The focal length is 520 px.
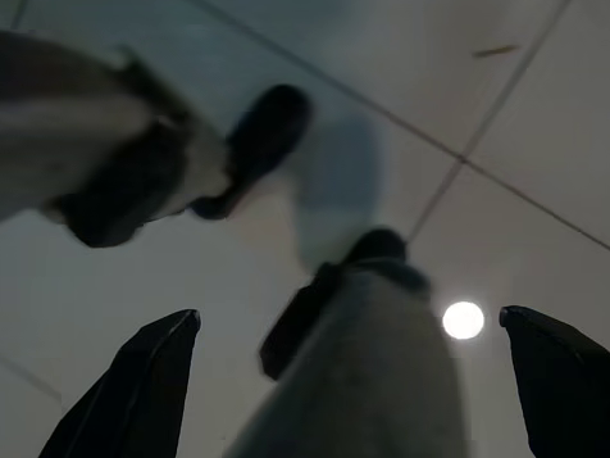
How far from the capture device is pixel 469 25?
580 mm

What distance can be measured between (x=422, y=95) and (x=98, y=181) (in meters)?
0.427

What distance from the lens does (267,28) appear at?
24.18 inches

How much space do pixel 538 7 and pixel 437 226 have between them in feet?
0.855

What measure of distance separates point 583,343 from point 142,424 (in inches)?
2.94

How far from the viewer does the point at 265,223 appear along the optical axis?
0.642 meters

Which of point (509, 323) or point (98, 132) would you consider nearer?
point (509, 323)

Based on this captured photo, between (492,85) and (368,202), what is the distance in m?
0.190

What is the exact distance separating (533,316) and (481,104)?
533 millimetres

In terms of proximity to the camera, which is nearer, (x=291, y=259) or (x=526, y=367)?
(x=526, y=367)

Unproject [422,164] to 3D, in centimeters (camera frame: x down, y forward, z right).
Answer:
(-7.5, 60.8, 13.7)

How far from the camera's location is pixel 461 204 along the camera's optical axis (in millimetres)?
608

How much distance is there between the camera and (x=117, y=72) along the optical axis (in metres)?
0.272

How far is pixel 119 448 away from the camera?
0.233 ft

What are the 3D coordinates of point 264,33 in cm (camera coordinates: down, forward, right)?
(-22.8, 61.5, -4.7)

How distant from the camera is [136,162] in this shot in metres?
0.274

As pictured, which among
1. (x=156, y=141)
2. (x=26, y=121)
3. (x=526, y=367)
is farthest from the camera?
(x=156, y=141)

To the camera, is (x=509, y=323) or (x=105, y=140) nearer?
(x=509, y=323)

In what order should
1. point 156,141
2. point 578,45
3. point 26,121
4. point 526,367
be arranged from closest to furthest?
point 526,367 → point 26,121 → point 156,141 → point 578,45

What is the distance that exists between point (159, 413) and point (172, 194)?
0.746 ft

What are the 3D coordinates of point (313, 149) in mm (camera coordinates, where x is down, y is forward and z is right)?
(-95, 625, 10)

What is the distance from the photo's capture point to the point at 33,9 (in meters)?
0.661

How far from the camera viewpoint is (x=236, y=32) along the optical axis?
620mm
